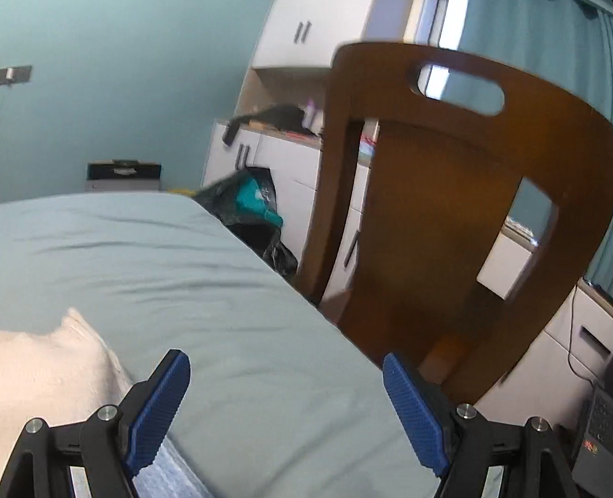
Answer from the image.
<question>As seen in the photo, which lies farther from the camera: pixel (343, 36) or pixel (164, 134)?</question>
<answer>pixel (164, 134)</answer>
<question>As seen in the photo, which lies farther from the camera: pixel (237, 87) or pixel (286, 214)?</question>
<answer>pixel (237, 87)</answer>
<question>As seen in the photo, which lies farther from the camera: pixel (251, 169) or pixel (251, 92)?</question>
<answer>pixel (251, 92)</answer>
<question>I want to know how far pixel (194, 68) is from the camera.</question>
<answer>4.7 feet</answer>
